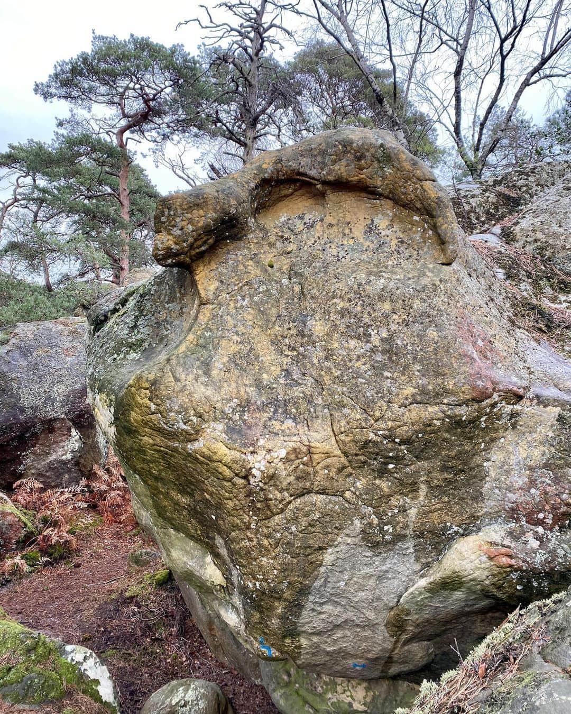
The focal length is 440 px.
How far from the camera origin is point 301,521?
8.13 feet

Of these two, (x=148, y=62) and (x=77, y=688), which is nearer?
(x=77, y=688)

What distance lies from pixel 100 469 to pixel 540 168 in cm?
769

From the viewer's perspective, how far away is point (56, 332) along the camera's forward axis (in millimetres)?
7879

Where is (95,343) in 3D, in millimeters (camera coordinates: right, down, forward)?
(-1482, -105, 3461)

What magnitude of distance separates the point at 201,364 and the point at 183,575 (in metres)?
1.75

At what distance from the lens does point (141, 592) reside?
4758 mm

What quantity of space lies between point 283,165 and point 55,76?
1333 centimetres

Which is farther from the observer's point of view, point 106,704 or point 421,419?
point 106,704

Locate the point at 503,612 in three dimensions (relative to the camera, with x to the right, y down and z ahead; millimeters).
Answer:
(1309, 1535, 2672)

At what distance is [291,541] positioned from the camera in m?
2.48

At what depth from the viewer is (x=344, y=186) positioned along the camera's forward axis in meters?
2.69

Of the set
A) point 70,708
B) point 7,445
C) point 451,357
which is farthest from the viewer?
point 7,445

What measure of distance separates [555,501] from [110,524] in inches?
241

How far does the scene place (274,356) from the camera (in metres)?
2.59

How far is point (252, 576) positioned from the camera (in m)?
2.56

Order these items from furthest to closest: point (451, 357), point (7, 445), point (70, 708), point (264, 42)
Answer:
point (264, 42), point (7, 445), point (70, 708), point (451, 357)

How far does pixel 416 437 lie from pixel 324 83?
51.2ft

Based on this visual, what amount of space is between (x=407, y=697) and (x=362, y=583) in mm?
1249

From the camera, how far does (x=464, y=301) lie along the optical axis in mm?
2504

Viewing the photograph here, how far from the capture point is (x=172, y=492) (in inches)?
111

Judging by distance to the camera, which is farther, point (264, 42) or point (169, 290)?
point (264, 42)

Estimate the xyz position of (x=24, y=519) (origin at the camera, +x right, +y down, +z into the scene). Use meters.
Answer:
(-3.46, 2.15, 5.89)
